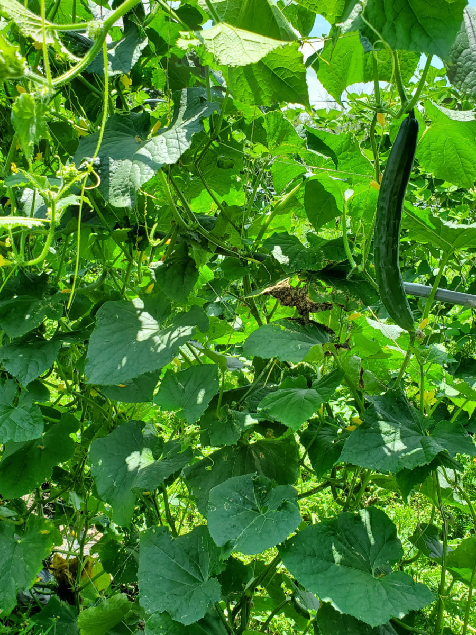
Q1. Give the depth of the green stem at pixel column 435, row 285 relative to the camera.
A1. About 0.911 m.

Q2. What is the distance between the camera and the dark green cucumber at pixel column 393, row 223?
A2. About 0.774 m.

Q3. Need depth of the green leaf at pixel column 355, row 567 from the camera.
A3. About 0.900 m.

